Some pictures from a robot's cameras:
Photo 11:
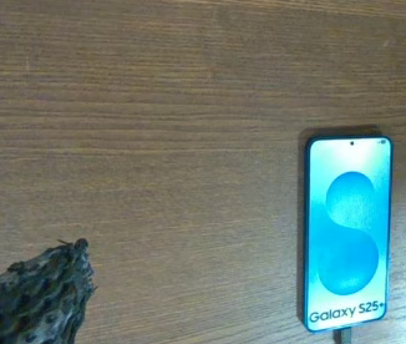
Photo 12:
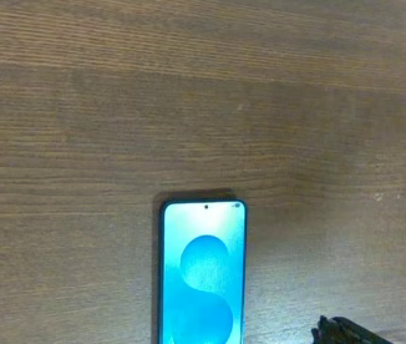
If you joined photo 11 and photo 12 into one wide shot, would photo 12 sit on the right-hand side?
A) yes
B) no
A) yes
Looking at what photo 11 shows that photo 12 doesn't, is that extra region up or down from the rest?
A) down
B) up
A) down
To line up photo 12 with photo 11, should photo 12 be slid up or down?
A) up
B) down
A) up
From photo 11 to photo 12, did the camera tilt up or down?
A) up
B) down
A) up
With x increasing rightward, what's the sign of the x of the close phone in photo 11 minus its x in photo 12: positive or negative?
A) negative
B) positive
B) positive
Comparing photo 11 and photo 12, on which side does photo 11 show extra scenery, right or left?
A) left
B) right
A) left
